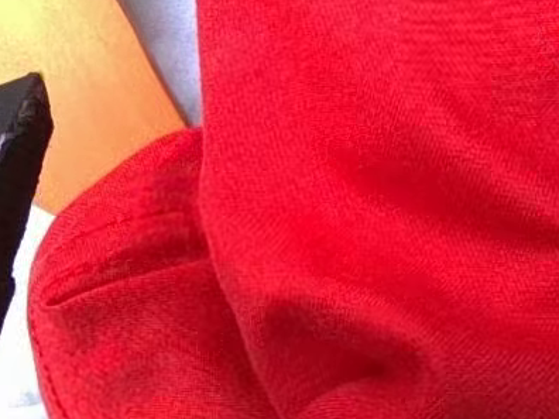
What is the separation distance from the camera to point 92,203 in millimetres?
156

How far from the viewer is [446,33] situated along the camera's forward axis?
120mm

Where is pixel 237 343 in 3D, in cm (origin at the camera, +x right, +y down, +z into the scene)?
(-0.6, 2.1, 14.7)

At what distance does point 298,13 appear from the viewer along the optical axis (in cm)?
12.9

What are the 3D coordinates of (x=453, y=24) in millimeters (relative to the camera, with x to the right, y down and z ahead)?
(23, -25, 120)

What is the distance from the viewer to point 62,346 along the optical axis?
153 mm

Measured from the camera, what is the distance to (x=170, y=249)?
150 millimetres

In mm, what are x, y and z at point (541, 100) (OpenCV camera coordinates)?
(33, -14, 113)

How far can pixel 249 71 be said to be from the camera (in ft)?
0.445

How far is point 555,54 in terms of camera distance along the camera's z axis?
0.113 meters

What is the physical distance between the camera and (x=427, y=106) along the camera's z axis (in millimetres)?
118

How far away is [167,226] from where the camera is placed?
15.1 centimetres
